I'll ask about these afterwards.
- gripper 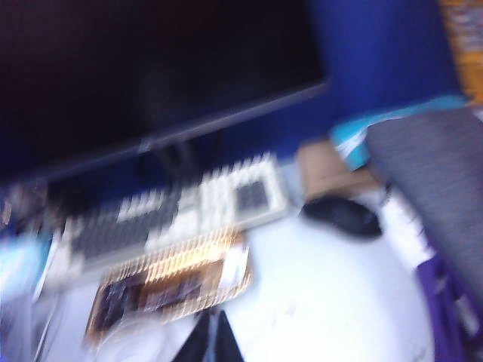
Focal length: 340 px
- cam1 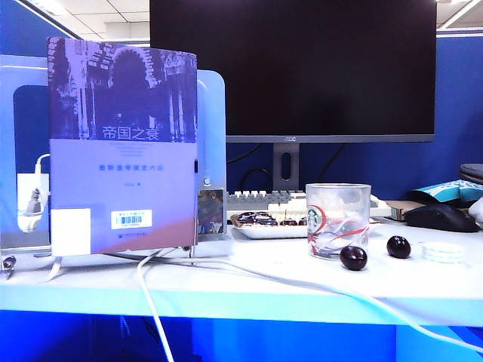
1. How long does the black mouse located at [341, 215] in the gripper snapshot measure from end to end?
4.5 inches
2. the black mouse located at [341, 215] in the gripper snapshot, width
1.9 inches
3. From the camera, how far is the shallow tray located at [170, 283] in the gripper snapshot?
19.3 inches
